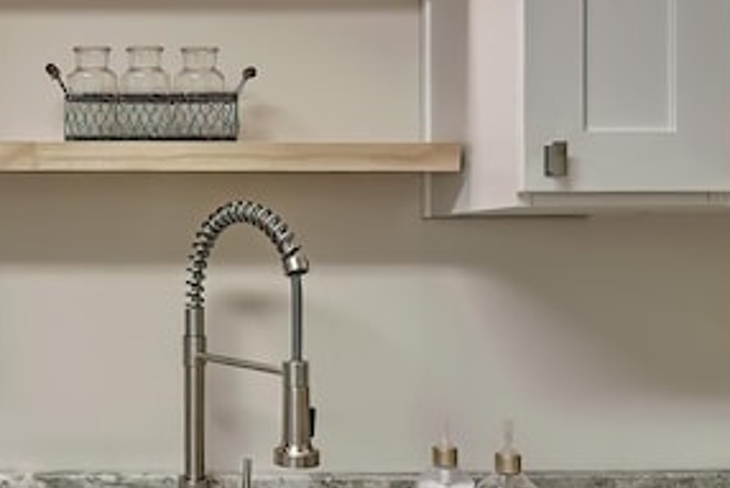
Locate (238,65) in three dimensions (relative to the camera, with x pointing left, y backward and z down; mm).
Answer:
(187, -1497, -263)

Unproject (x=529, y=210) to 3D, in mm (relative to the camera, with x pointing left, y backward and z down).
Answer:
(-200, -1329, -40)

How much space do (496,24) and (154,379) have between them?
2.23 feet

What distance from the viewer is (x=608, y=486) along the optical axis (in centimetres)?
156

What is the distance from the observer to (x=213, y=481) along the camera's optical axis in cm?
144

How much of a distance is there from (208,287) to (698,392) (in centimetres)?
75

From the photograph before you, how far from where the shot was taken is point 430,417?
1534 millimetres

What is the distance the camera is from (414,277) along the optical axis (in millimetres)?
1536

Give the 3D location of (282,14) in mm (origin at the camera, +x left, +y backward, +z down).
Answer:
(125, -1513, -339)

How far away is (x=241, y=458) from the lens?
1.48 m

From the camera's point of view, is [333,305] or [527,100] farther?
[333,305]

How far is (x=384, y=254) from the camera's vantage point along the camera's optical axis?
1528 mm

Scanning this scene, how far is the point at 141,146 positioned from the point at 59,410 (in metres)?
0.43

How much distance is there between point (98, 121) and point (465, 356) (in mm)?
639

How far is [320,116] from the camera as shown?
152 centimetres

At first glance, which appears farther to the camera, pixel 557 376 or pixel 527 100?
pixel 557 376

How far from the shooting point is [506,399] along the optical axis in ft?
5.10

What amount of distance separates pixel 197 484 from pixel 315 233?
404 millimetres

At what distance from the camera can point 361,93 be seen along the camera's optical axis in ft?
5.02

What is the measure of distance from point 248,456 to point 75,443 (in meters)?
0.26
